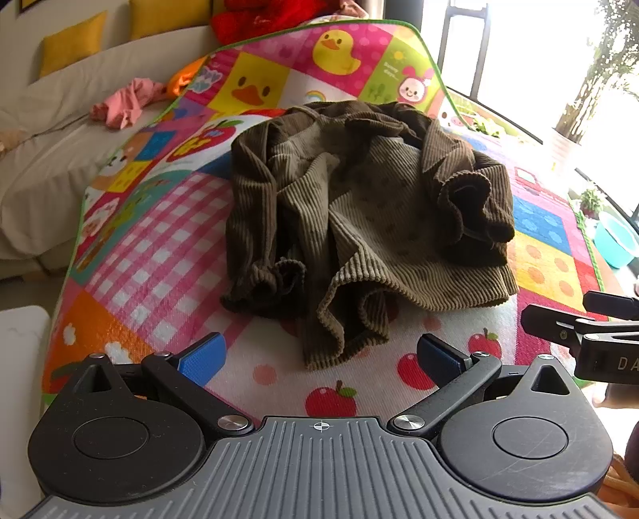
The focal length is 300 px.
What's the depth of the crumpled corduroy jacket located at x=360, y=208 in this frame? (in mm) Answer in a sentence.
The crumpled corduroy jacket located at x=360, y=208 is at a depth of 268 millimeters.

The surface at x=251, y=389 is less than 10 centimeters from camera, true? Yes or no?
No

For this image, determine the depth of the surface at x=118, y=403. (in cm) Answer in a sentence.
Looking through the camera, the surface at x=118, y=403 is about 5.8 centimeters away.

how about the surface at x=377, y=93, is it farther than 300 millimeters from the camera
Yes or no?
Yes

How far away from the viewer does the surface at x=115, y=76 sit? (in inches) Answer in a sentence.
From the lens, the surface at x=115, y=76 is about 33.4 inches away.

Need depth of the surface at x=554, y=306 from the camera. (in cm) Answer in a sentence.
The depth of the surface at x=554, y=306 is 21.8 centimeters.

